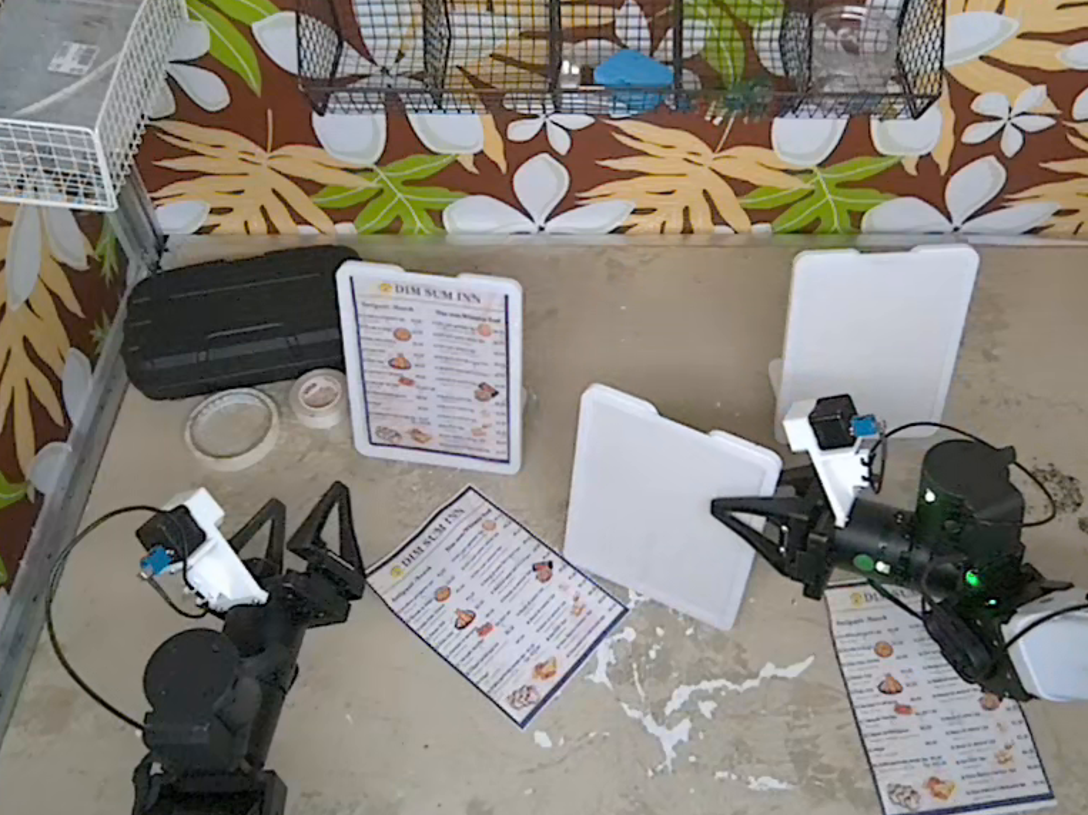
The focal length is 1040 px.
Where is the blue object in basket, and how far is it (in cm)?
(633, 80), 95.8 cm
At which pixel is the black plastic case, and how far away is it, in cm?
(196, 326), 106.8 cm
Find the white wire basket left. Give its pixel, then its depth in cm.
(22, 61), 86.4 cm
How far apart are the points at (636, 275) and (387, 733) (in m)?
0.559
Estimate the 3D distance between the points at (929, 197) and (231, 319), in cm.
79.7
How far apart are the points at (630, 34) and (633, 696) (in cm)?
62.2
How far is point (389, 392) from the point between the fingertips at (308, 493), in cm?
18.5
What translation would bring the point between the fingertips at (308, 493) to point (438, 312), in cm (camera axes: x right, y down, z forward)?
8.6, -14.6, 10.8
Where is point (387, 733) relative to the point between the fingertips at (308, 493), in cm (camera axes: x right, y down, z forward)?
5.0, 21.0, 5.8
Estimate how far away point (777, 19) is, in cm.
100.5
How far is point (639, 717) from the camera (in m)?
0.882
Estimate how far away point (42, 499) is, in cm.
106.1
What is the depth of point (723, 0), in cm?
99.7
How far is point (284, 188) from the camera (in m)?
1.215
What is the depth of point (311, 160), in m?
1.187
